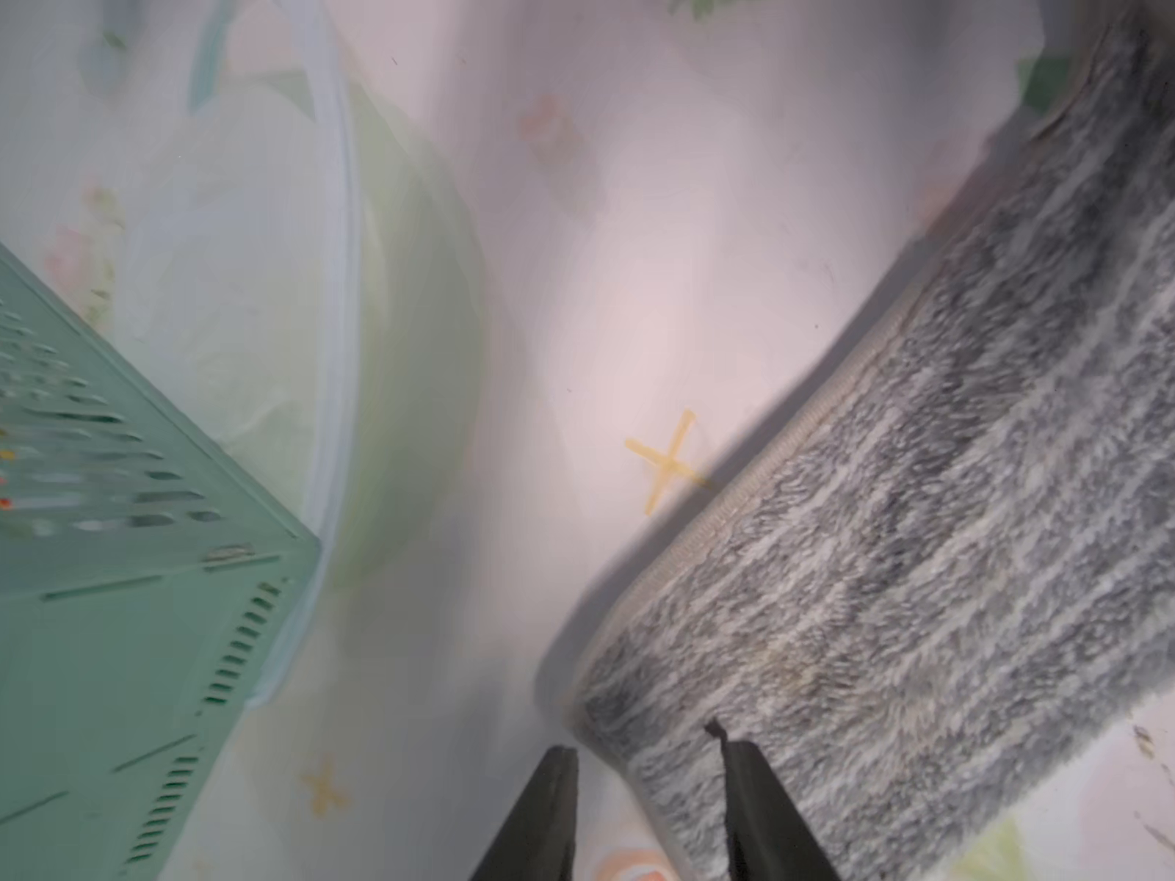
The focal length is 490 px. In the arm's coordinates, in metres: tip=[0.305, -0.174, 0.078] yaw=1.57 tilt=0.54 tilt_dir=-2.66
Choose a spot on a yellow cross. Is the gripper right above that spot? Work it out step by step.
Yellow cross: at (669, 466)
Spot straight below the gripper: (708, 634)
Offset right in the picture ≈ -0.011 m
Offset up in the picture ≈ 0.048 m
Picture right, in the arm's axes = (cos(yaw), sin(yaw)) = (cos(1.57), sin(1.57)) = (0.001, 1.000)
Picture up, in the arm's axes = (-sin(yaw), cos(yaw)) = (-1.000, 0.001)
Move = offset right × picture right + offset up × picture up = -0.011 × (0.001, 1.000) + 0.048 × (-1.000, 0.001) = (-0.048, -0.011) m
New position = tip + move = (0.305, -0.174) + (-0.048, -0.011) = (0.257, -0.185) m
Distance to move = √((-0.048)² + (-0.011)²) = 0.049 m
Lined up (within 0.02 m)? 0.049 ≥ 0.02, so no
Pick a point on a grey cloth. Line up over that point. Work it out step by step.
Grey cloth: at (1060, 481)
Spot straight below the gripper: (708, 634)
Offset right in the picture ≈ 0.092 m
Offset up in the picture ≈ 0.045 m
Picture right, in the arm's axes = (cos(yaw), sin(yaw)) = (cos(1.57), sin(1.57)) = (0.001, 1.000)
Picture up, in the arm's axes = (-sin(yaw), cos(yaw)) = (-1.000, 0.001)
Move = offset right × picture right + offset up × picture up = 0.092 × (0.001, 1.000) + 0.045 × (-1.000, 0.001) = (-0.045, 0.092) m
New position = tip + move = (0.305, -0.174) + (-0.045, 0.092) = (0.260, -0.082) m
Distance to move = √((-0.045)² + 0.092²) = 0.102 m
Lined up to begin with (within 0.02 m)? 0.102 ≥ 0.02, so no
